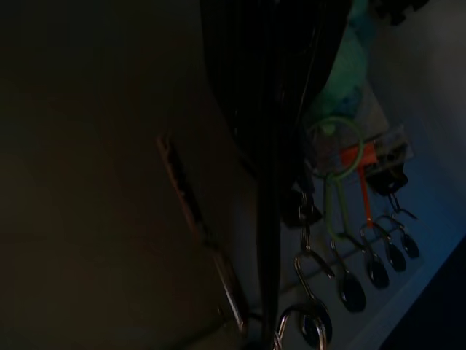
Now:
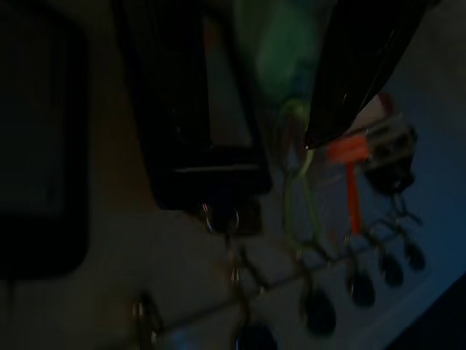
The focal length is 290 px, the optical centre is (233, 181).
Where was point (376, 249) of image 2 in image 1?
[382, 239]
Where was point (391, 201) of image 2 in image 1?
[389, 199]
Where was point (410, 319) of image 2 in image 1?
[414, 297]
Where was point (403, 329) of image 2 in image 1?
[411, 305]
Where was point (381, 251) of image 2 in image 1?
[386, 241]
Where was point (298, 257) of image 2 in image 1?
[332, 246]
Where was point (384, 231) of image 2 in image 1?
[386, 225]
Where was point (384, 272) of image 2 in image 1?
[391, 259]
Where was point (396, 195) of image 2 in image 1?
[391, 195]
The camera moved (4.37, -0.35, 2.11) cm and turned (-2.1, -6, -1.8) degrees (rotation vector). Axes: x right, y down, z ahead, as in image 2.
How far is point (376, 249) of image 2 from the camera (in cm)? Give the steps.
In image 1: (382, 239)
Lens distortion: small
Corrected for the turn = (382, 239) rotated by (2.1, 6, 1.8) degrees = (420, 237)
Shift in x = 420 - 376 = 44 px
Pixels from centre = 420 - 233 = 187 px
Depth = (focal length * move right - pixels from centre * move ahead) / shift = (290 * 4.37 - 187 * 2.11) / 44 = (1267.3 - 394.57) / 44 = 872.73 / 44 = 19.8 cm
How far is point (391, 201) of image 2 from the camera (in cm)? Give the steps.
In image 1: (389, 199)
Lens distortion: small
Corrected for the turn = (389, 199) rotated by (2.1, 6, 1.8) degrees = (430, 195)
Shift in x = 430 - 391 = 39 px
Pixels from centre = 430 - 233 = 197 px
Depth = (focal length * move right - pixels from centre * move ahead) / shift = (290 * 4.37 - 197 * 2.11) / 39 = (1267.3 - 415.67) / 39 = 851.63 / 39 = 21.8 cm
